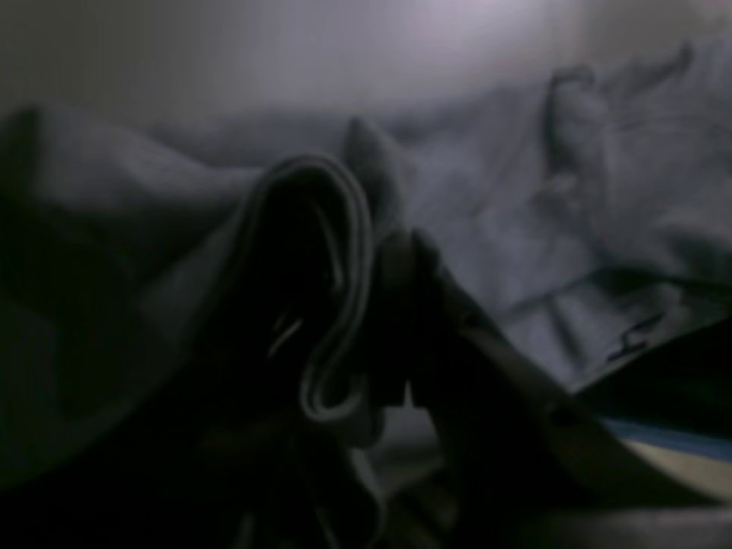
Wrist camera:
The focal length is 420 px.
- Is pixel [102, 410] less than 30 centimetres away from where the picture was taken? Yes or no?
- yes
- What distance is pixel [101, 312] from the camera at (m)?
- 0.154 metres
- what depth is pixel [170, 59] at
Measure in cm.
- 18.6 centimetres
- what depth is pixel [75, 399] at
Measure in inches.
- 5.8 inches
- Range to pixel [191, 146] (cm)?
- 18.5 centimetres
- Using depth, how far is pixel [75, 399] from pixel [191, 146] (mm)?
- 111 millimetres
